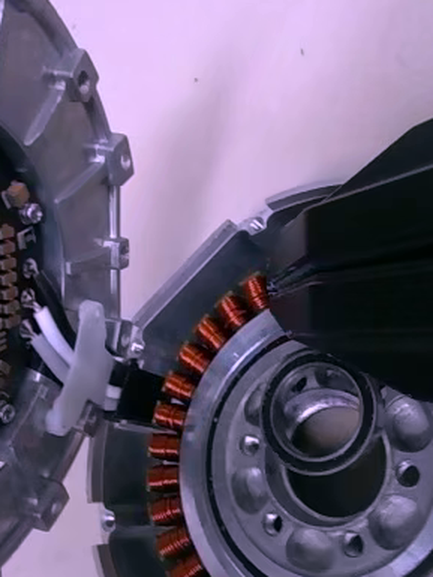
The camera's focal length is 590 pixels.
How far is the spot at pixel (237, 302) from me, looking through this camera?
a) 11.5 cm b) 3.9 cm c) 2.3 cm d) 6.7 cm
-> a
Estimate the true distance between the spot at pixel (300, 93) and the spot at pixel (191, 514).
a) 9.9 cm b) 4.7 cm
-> a
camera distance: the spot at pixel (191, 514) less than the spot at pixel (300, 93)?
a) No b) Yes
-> b
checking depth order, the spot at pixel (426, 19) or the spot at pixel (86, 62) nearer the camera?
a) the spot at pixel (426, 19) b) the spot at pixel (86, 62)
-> b
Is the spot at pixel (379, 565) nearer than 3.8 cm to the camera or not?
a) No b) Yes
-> a
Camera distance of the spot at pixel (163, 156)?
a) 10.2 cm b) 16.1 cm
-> b
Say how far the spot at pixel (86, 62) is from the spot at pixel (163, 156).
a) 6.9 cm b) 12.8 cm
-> a
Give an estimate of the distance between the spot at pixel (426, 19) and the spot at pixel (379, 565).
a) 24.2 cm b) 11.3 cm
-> b
